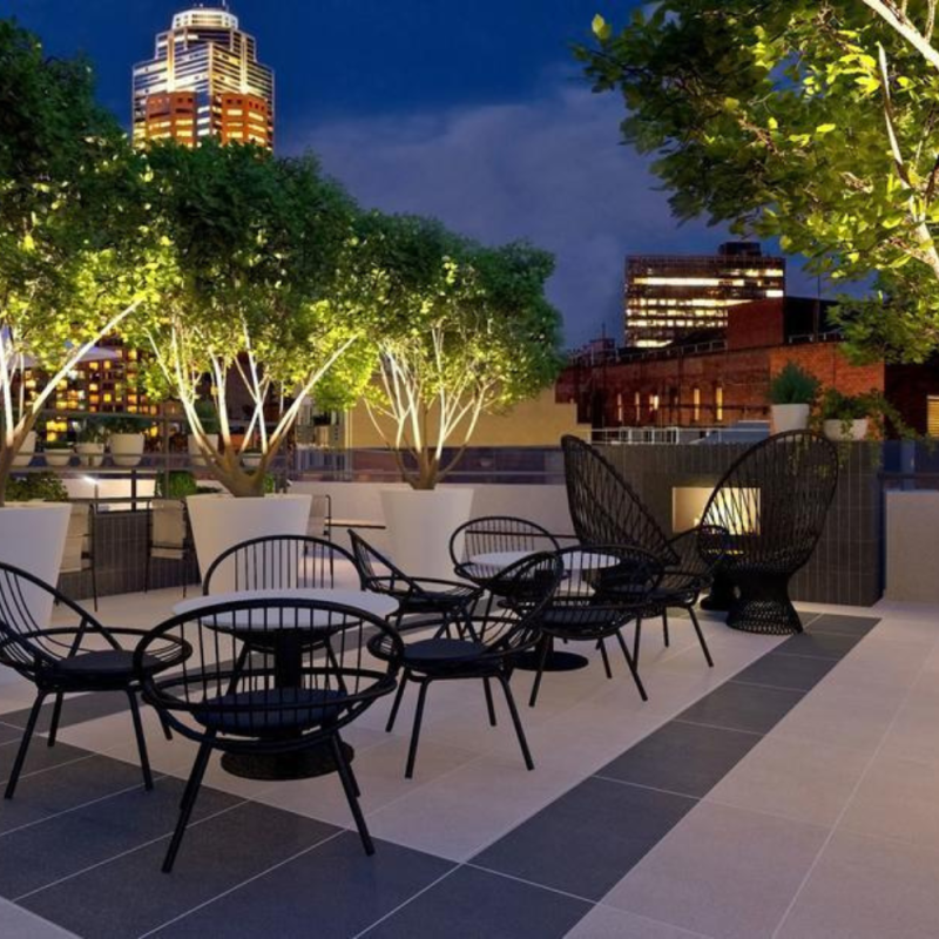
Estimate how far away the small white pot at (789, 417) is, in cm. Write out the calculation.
Endpoints: (769, 418), (809, 418)
Actual size ≈ 36.1 cm
Apparent size = 809 - 769 = 40 px
Focal length ≈ 900 px
Distance from the camera = focal length · actual size / apparent size = 900 · 36.1 / 40 = 812.2 cm
